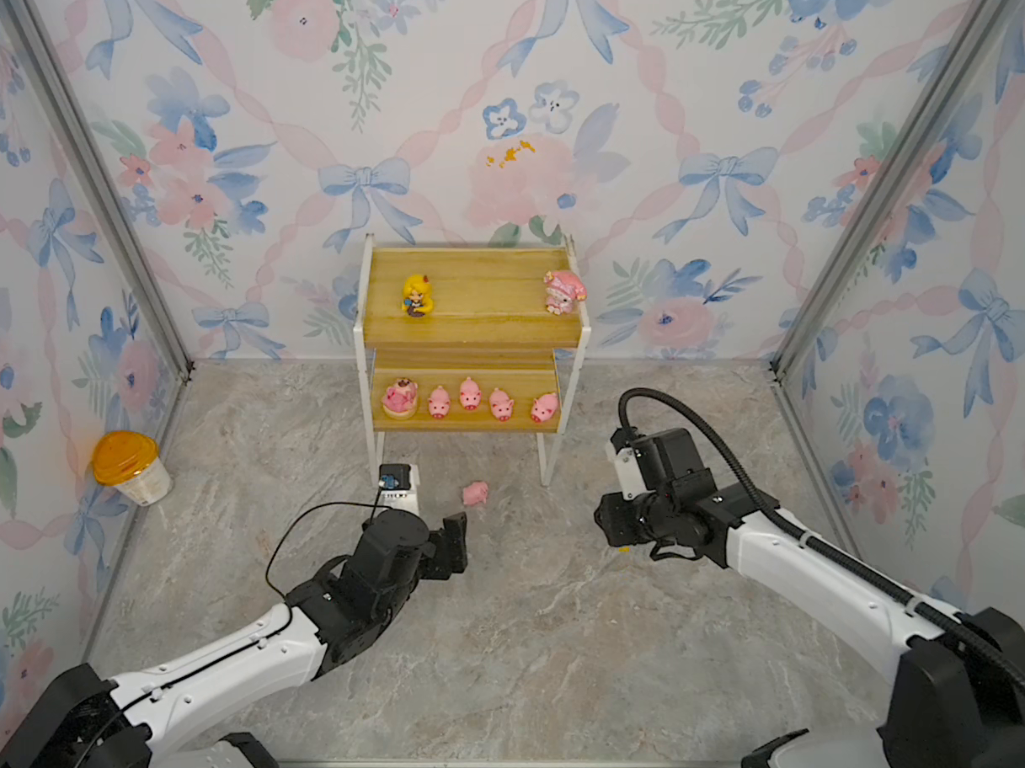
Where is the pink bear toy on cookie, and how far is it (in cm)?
(399, 400), 92.4 cm
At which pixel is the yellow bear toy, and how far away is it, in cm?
(417, 287), 78.7 cm
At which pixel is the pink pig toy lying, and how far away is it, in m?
(501, 406), 0.928 m
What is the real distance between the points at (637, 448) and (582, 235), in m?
0.48
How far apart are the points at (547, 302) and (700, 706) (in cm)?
57.6
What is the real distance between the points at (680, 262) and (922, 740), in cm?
83.5
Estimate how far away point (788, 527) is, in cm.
56.8
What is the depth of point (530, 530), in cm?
100.6
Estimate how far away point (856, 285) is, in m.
1.07
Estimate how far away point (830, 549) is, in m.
0.53
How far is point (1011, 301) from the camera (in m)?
0.78
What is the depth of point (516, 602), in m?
0.93
